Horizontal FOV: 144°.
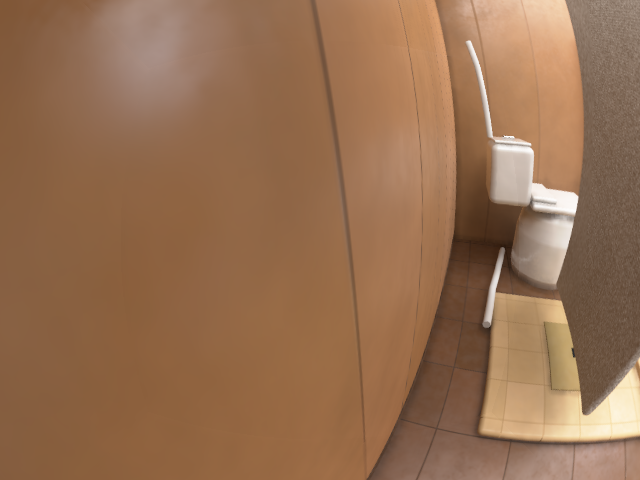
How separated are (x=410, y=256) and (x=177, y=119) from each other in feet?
1.146

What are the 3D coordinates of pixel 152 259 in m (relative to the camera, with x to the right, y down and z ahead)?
(-0.049, 0.006, 0.062)

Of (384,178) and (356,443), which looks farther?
(356,443)

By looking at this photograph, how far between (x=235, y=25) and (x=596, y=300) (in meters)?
1.111

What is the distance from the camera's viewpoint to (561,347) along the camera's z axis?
702mm

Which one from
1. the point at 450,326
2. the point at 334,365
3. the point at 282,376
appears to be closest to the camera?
the point at 282,376

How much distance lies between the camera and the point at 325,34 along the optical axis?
118 millimetres

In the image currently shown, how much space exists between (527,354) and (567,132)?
149.7cm

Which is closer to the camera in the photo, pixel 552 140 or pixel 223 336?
pixel 223 336

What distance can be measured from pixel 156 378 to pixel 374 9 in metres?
0.323

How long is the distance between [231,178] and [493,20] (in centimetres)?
209.4

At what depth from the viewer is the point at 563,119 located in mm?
1015

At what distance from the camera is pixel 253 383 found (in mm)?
103

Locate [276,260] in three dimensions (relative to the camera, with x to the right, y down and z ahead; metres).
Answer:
(-0.019, 0.009, 0.110)

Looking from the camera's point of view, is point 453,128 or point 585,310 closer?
point 585,310

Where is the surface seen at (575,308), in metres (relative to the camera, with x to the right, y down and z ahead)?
(1.041, 0.279, 0.630)

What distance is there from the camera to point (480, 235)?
1.745 meters

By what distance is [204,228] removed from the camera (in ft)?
0.254

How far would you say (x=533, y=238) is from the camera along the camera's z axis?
43.40 inches

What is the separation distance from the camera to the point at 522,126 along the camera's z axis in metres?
1.229

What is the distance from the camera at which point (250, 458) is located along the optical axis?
0.102 meters

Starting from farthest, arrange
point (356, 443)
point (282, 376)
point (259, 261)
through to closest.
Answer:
point (356, 443) → point (282, 376) → point (259, 261)

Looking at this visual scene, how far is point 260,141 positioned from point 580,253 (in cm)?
125.0
